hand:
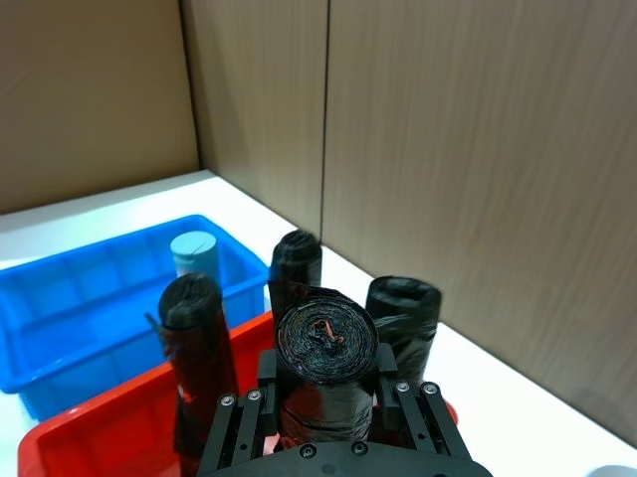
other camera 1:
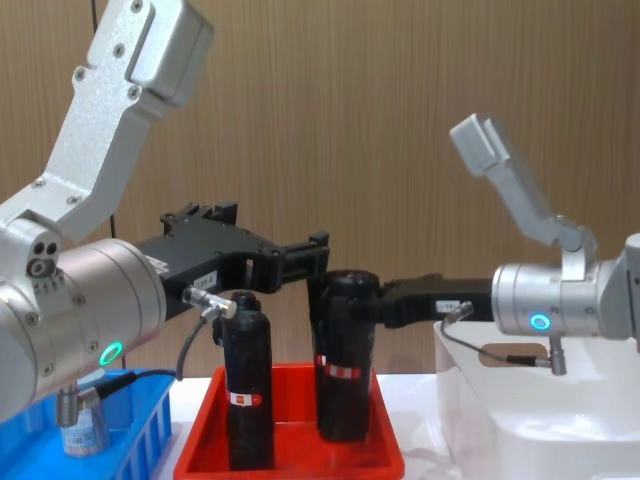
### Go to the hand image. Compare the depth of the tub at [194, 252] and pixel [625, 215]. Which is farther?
The tub at [194, 252], by depth.

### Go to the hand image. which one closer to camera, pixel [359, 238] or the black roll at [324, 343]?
The black roll at [324, 343], it seems.

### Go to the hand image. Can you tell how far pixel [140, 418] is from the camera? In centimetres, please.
Estimated at 29.8 cm.

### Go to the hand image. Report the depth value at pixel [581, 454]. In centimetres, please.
Roughly 32.6 cm from the viewpoint.

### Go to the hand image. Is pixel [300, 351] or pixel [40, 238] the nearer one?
Pixel [300, 351] is nearer the lens.

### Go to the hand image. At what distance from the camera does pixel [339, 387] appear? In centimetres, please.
The depth is 13.6 cm.

